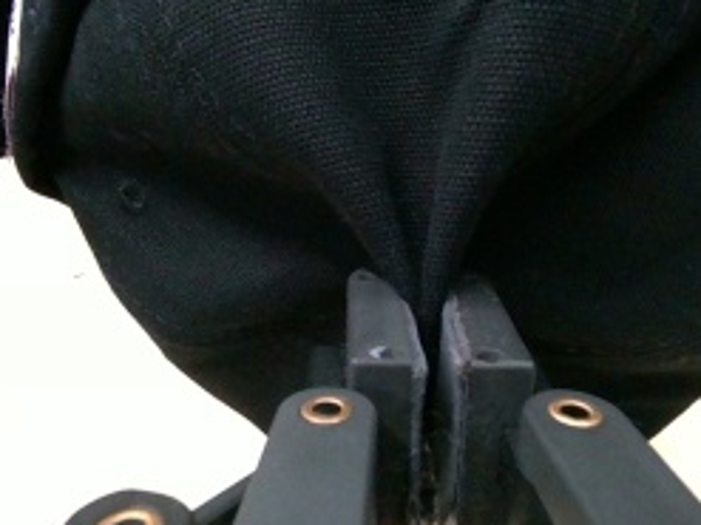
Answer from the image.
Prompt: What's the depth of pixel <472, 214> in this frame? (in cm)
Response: 8.4 centimeters

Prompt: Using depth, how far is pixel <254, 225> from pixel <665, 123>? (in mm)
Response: 67 millimeters

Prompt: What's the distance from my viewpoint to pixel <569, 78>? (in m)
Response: 0.076 meters

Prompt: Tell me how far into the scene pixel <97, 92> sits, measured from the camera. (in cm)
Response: 10.1 centimeters

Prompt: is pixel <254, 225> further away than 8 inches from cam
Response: no

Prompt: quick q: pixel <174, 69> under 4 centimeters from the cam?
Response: no

